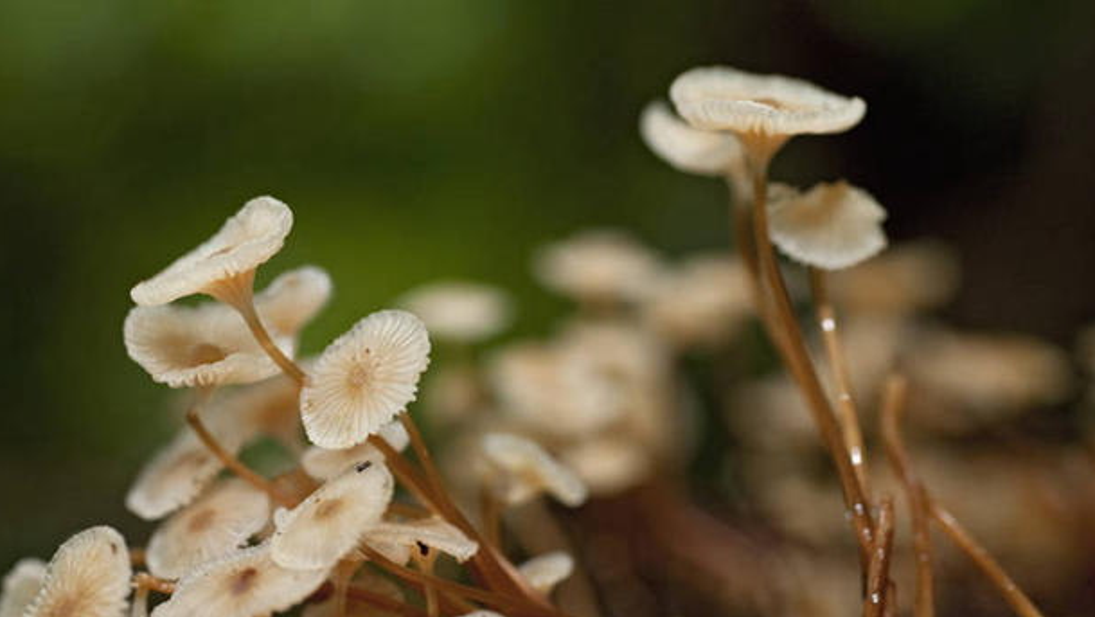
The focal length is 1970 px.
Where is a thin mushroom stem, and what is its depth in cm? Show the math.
Position in the image: (802, 360)
Opposite edges: (752, 166), (867, 558)
Apparent size = sqrt((867 - 752)**2 + (558 - 166)**2) = 409 px
Actual size ~ 2.8 cm
Depth = focal length * actual size / apparent size = 1970 * 2.8 / 409 = 13.5 cm
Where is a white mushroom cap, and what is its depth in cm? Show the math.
Position in the image: (761, 105)
Opposite edges: (671, 94), (863, 116)
Apparent size = sqrt((863 - 671)**2 + (116 - 94)**2) = 193 px
Actual size ~ 1.2 cm
Depth = focal length * actual size / apparent size = 1970 * 1.2 / 193 = 12.2 cm
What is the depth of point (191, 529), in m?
0.13
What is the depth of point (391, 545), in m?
0.12
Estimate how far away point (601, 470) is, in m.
0.18
